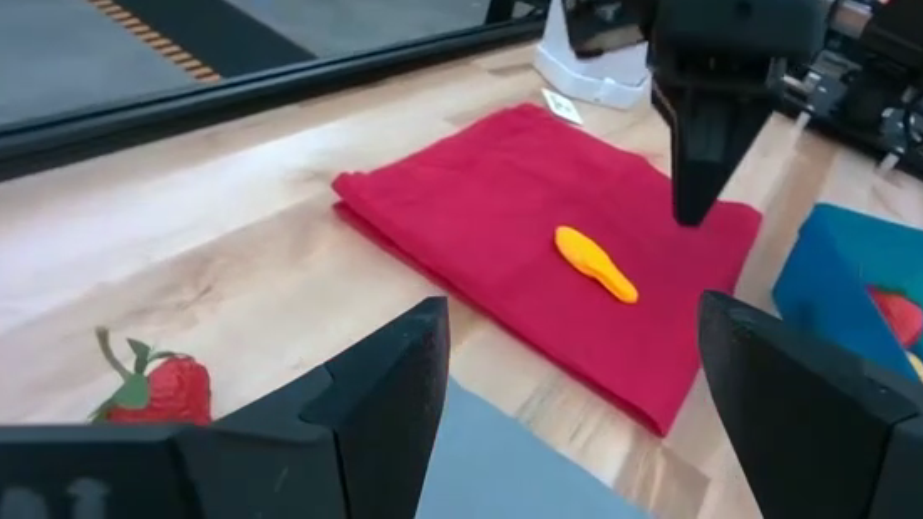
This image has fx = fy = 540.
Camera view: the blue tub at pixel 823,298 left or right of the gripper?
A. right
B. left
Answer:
A. right
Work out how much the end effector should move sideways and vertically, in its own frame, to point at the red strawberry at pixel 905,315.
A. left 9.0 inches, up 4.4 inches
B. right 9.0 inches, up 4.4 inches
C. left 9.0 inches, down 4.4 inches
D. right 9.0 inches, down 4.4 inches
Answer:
D. right 9.0 inches, down 4.4 inches
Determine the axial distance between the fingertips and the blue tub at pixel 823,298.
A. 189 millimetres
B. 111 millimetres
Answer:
A. 189 millimetres
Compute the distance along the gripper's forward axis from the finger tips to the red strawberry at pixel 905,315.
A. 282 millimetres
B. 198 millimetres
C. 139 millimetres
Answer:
B. 198 millimetres
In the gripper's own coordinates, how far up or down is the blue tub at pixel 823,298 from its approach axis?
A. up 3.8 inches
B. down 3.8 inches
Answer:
B. down 3.8 inches
